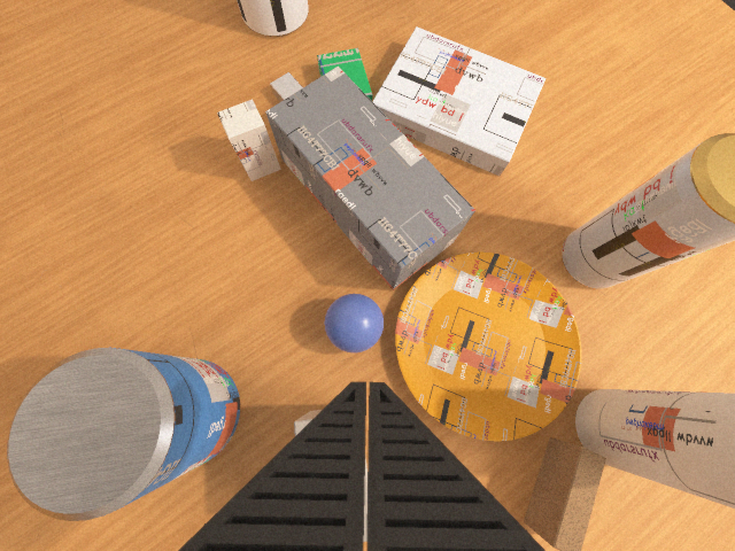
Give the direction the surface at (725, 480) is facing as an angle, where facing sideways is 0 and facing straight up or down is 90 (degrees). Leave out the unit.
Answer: 0
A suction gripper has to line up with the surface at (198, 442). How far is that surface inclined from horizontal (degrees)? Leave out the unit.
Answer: 90
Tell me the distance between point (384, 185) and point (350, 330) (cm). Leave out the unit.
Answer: 10.1
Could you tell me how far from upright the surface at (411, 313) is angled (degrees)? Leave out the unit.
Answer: 66
